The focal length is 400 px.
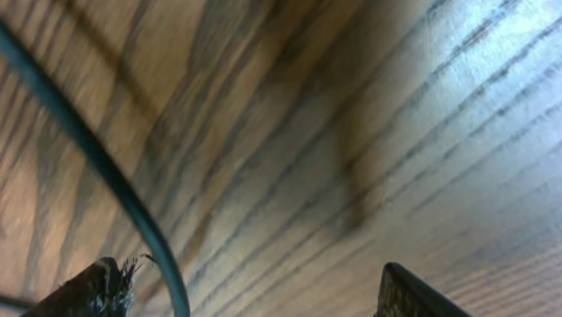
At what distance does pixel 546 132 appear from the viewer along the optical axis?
88 millimetres

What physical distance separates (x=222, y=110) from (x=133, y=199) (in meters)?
0.04

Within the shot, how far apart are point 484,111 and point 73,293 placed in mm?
90

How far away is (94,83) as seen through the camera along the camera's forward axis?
3.43 inches

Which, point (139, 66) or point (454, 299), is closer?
point (139, 66)

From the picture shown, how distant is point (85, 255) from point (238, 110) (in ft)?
0.27

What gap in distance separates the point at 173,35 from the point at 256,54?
1.7 cm

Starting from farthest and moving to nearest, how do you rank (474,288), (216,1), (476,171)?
1. (474,288)
2. (476,171)
3. (216,1)

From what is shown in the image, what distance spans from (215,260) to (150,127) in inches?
2.06

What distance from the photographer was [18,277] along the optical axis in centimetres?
14.3

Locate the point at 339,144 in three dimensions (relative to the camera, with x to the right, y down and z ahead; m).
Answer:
(0.013, -0.003, 0.094)

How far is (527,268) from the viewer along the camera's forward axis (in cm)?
11.8

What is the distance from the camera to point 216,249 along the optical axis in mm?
123

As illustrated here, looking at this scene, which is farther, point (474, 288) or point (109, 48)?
point (474, 288)

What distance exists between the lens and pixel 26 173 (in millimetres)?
108

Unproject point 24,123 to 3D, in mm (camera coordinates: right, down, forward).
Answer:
(-65, -9, 96)

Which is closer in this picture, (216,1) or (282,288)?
(216,1)

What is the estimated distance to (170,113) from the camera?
9.1 cm

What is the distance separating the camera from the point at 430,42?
77 mm

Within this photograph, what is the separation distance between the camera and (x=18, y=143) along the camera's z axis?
10.1cm

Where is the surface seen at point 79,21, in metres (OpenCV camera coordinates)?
(-0.042, -0.028, 0.078)

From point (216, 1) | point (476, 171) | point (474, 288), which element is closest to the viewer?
point (216, 1)

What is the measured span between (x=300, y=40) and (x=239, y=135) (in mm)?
28
